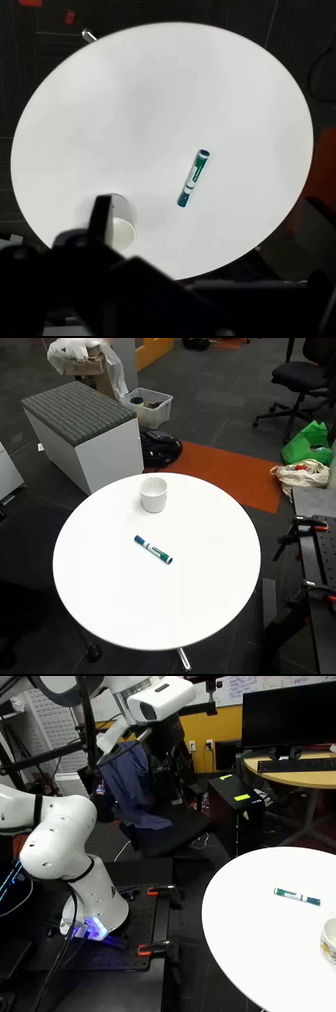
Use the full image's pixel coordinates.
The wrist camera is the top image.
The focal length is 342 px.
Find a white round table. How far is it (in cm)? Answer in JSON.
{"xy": [155, 89], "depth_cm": 58.5}
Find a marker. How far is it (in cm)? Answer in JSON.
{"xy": [194, 178], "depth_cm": 68.2}
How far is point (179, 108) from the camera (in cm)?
60.8
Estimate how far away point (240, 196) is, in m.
0.73
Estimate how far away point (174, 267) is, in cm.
83.2
